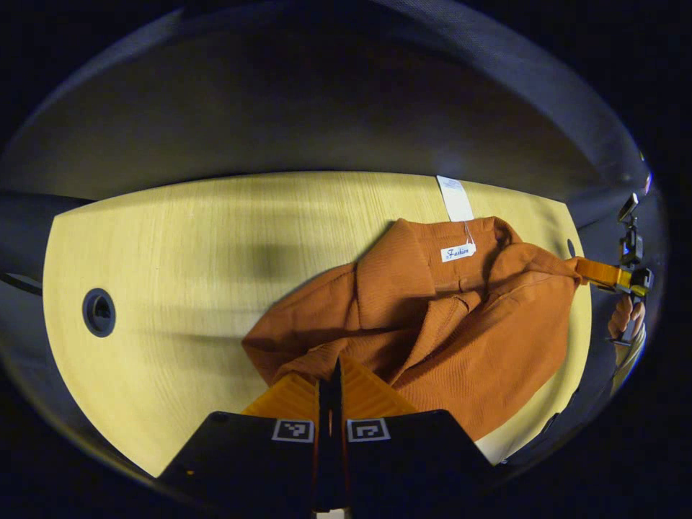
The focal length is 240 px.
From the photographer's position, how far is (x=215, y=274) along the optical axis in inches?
6.78

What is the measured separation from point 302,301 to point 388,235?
9.9 centimetres

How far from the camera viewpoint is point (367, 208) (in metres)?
0.227

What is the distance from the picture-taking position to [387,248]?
7.70 inches

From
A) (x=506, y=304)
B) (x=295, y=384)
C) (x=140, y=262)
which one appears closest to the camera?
(x=295, y=384)

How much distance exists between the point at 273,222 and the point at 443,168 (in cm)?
20.7

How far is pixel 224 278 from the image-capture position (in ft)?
0.570

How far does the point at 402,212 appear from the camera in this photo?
0.776 ft

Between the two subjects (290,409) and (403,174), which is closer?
(290,409)

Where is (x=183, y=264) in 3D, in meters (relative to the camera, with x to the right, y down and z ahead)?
(-0.141, 0.005, 0.165)

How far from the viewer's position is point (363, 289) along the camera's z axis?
18.0 cm

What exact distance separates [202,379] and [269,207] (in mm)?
189

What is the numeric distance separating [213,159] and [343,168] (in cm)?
12.8

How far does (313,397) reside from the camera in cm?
8.7

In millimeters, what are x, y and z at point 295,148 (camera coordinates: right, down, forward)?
(-41, -105, 169)

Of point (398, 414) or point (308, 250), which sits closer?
point (398, 414)

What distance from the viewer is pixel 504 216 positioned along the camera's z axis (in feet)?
0.968

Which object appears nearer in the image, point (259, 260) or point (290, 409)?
point (290, 409)

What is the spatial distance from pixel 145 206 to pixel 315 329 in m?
0.216

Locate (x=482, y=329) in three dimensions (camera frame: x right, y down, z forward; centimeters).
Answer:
(13.2, 7.4, 18.4)

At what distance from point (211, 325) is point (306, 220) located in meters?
0.135

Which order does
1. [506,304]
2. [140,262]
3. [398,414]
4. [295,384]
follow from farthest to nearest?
[506,304], [140,262], [295,384], [398,414]

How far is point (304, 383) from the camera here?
99 mm
